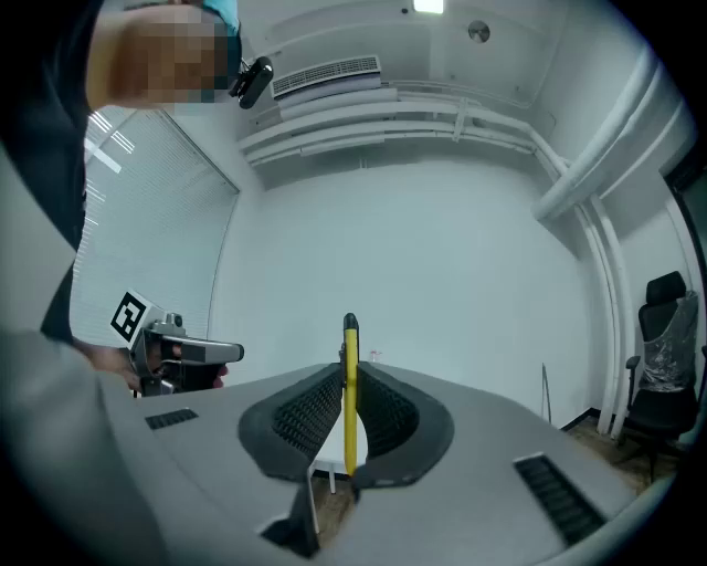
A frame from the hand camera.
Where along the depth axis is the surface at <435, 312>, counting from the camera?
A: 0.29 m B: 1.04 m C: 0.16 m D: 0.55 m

B

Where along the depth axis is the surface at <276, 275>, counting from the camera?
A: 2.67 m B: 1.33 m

B

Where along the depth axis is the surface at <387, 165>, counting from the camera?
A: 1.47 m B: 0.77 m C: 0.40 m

A

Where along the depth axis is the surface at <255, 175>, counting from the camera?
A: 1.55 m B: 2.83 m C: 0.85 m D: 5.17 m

A

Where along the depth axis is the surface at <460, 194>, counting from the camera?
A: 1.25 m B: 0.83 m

A

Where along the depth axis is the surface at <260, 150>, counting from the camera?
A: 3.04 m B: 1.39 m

B

